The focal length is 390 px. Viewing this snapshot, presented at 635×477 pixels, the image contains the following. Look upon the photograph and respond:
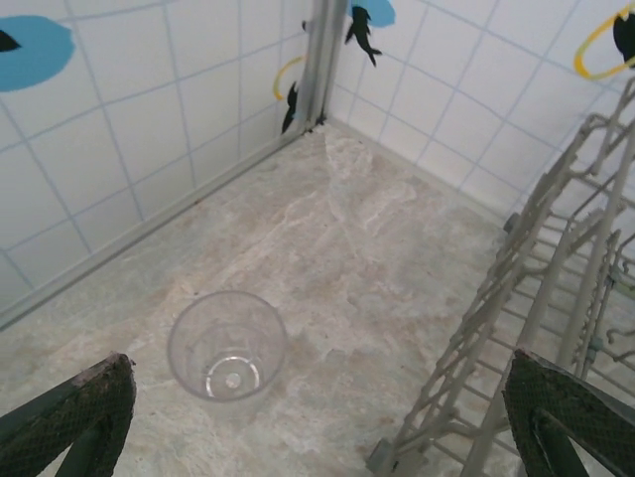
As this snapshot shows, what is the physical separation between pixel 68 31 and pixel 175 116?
0.142 meters

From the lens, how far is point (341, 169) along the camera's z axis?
54.1cm

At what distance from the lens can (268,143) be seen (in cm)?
62.0

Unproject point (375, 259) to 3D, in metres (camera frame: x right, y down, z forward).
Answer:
(0.069, 0.022, 0.452)

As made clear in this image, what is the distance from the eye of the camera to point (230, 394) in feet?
1.110

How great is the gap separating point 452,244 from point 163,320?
1.125 feet

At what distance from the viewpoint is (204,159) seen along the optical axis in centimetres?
51.8

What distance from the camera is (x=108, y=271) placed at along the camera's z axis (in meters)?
0.396

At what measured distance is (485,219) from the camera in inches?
20.40

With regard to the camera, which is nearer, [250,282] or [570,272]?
[250,282]

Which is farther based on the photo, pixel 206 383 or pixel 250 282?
pixel 250 282

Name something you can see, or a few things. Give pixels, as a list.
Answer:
- upright clear cup (227, 345)

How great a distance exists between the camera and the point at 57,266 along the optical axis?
0.424 m

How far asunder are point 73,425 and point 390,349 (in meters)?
0.343

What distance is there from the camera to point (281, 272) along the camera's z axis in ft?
1.392

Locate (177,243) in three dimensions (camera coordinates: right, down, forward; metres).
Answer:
(-0.154, 0.004, 0.428)

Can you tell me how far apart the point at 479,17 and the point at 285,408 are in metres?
0.456
